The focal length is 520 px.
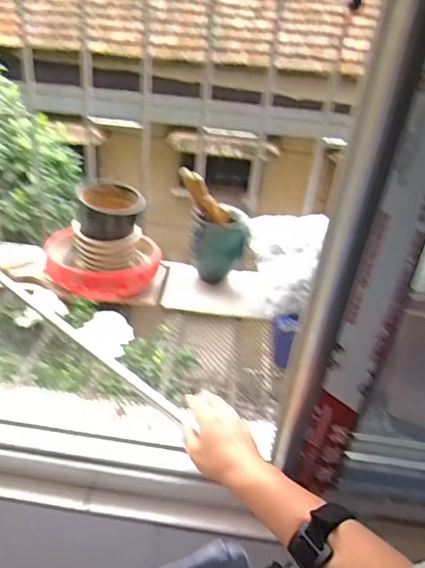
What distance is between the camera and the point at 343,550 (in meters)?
0.41

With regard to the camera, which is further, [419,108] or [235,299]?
[235,299]

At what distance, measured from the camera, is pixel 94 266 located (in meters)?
1.01

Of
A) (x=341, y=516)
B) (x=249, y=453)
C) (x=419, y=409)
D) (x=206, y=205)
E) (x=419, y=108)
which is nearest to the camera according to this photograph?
(x=419, y=108)

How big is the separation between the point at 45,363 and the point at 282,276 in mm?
430

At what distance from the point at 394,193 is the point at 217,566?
0.928 ft

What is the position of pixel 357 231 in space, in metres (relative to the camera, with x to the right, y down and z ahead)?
(0.116, -0.041, 0.428)

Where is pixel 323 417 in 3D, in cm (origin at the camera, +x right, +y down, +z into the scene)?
(10.9, 13.2, 51.1)

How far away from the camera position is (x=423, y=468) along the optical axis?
1.968 feet

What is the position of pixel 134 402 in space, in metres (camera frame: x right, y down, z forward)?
(-0.115, 0.175, 0.748)

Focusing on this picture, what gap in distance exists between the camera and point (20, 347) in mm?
854

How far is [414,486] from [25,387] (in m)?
0.54

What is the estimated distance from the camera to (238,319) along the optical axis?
0.95 metres

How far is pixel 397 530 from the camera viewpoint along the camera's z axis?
23.07 inches

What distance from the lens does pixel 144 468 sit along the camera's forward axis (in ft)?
2.01

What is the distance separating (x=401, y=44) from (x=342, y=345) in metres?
0.23

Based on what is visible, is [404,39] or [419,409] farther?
[419,409]

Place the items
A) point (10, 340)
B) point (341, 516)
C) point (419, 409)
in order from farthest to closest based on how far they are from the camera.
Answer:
point (10, 340)
point (419, 409)
point (341, 516)

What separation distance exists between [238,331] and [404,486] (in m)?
0.41

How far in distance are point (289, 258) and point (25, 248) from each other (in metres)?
0.61

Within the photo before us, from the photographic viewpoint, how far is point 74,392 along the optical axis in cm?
75.7

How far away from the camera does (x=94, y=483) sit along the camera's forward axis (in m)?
0.62

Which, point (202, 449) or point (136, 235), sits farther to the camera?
point (136, 235)
